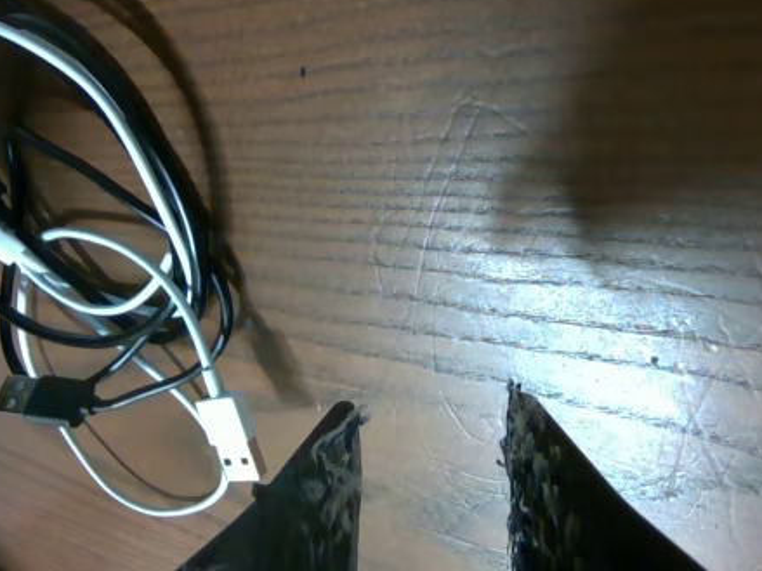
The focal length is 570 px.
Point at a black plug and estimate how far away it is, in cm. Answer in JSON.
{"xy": [51, 400], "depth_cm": 17.5}
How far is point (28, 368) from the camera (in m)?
0.219
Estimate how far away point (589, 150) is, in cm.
10.9
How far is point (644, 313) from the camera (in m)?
0.117
